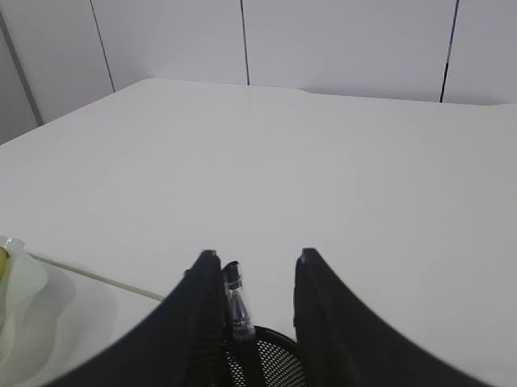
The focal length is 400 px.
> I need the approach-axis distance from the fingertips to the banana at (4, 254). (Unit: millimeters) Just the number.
204
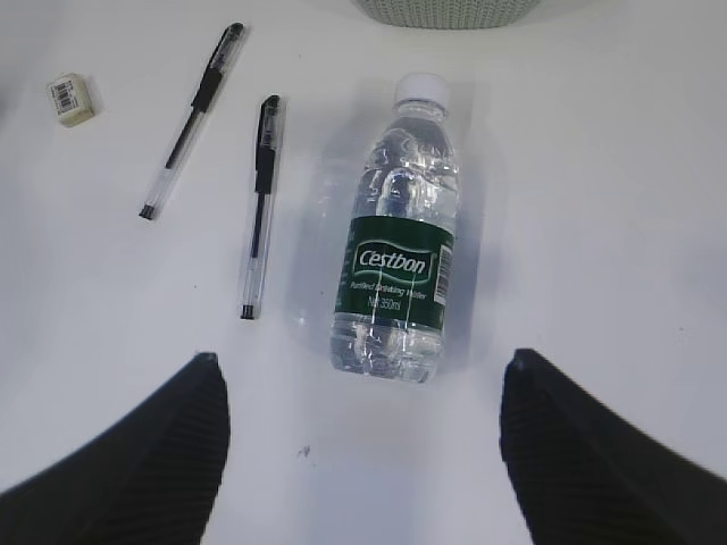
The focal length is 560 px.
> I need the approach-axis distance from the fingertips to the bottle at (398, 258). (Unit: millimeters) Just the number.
159
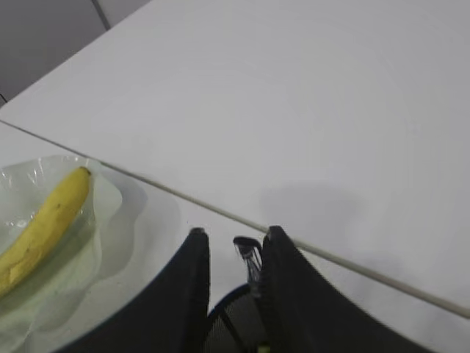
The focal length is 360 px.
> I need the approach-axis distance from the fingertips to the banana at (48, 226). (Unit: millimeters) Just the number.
201
